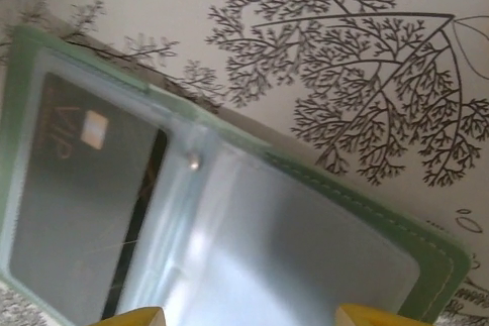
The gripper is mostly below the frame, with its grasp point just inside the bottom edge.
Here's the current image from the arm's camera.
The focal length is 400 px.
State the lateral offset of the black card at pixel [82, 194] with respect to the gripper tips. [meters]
Left by 0.056 m.

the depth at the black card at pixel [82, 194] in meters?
0.134 m.

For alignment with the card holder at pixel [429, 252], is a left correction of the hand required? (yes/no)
No.

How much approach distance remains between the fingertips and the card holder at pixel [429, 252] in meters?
0.012 m.

